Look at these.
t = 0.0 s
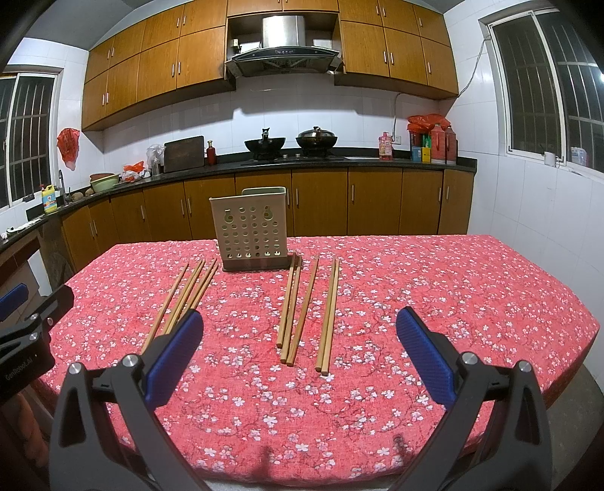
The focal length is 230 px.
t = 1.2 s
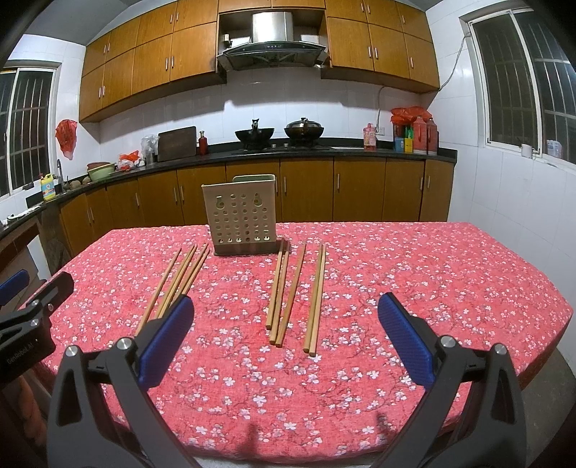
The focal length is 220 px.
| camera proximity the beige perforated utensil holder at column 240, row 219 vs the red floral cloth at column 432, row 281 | The red floral cloth. |
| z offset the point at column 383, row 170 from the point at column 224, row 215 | 1.108 m. |
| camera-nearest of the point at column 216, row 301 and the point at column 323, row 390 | The point at column 323, row 390. |
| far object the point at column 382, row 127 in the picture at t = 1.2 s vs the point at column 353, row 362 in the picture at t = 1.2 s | The point at column 382, row 127 in the picture at t = 1.2 s. |
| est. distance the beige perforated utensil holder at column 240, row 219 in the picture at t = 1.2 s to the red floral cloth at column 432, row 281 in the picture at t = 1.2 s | 0.359 m. |
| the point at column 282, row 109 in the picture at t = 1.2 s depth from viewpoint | 1.794 m. |
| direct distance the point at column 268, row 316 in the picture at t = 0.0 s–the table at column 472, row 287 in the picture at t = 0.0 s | 0.355 m. |
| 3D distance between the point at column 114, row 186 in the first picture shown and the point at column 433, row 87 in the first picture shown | 2.991 m. |
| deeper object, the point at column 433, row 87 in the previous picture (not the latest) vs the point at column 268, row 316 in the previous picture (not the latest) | The point at column 433, row 87 in the previous picture (not the latest). |
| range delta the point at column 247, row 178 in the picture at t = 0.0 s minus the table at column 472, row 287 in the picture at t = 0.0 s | 1.123 m. |
